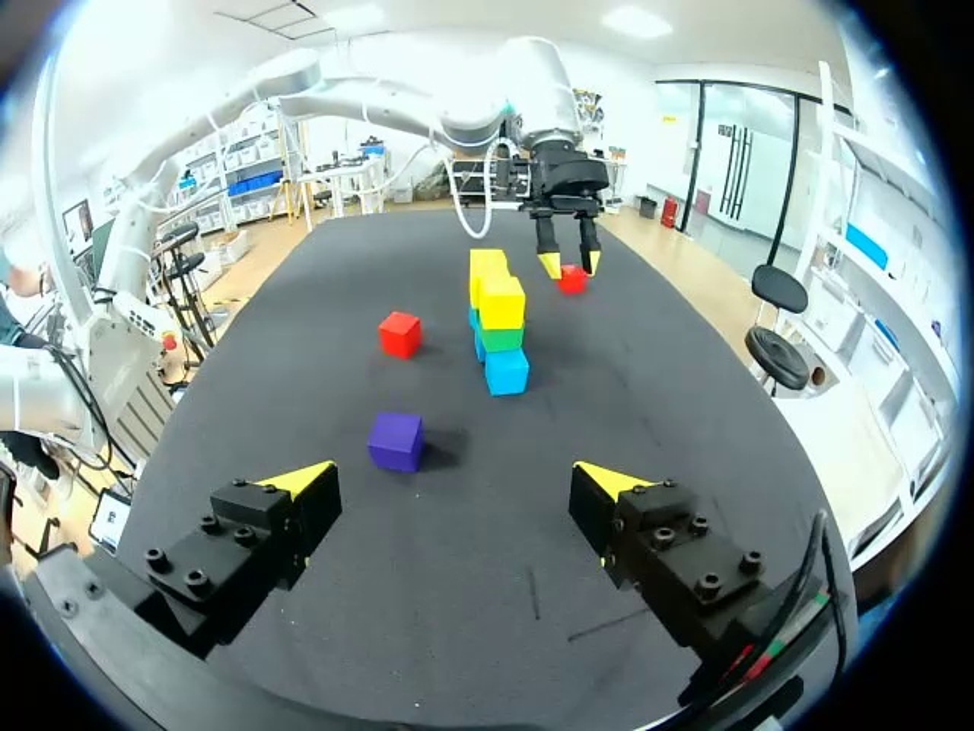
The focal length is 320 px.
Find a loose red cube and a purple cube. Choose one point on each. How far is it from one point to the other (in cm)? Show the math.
Loose red cube: pixel (399, 334), depth ≈ 28.8 cm
Purple cube: pixel (397, 439), depth ≈ 20.0 cm
Offset in the image plane ≈ 7.5 cm
Depth offset = 28.8 - 20.0 = 8.8 cm
Straight-line distance = √(offset in the image plane² + depth offset²) = √(7.5² + 8.8²) = 11.6 cm
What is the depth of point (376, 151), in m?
2.712
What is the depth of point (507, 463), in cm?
22.0
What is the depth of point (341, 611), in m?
0.132
